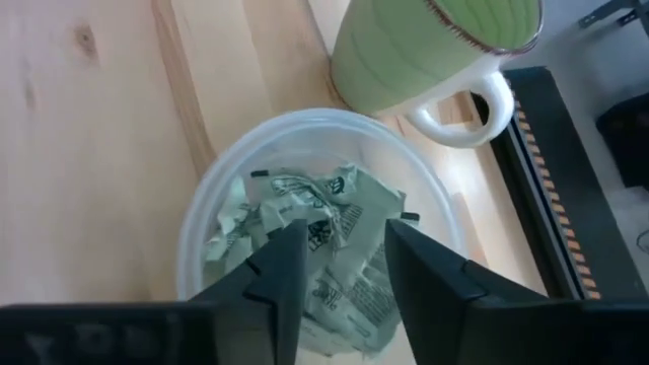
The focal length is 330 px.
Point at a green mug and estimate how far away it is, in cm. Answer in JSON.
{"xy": [422, 50], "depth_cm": 15.1}
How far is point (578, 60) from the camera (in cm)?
211.3
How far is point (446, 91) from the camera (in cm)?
17.9
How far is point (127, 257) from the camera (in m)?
0.157
